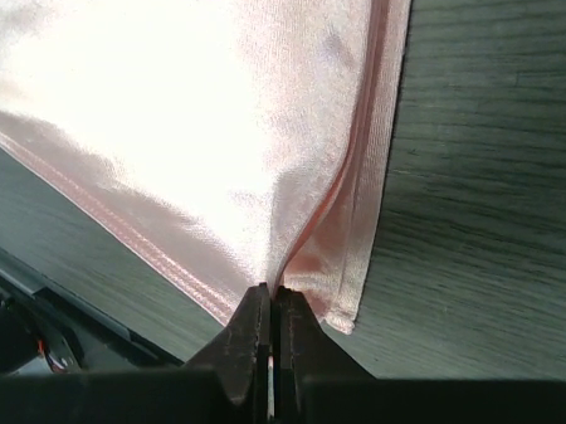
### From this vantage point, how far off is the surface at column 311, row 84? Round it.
It's roughly 13 cm from the lens.

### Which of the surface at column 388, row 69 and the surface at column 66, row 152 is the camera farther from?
The surface at column 66, row 152 is the more distant one.

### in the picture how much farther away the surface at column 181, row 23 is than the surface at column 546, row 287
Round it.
4 cm, approximately.

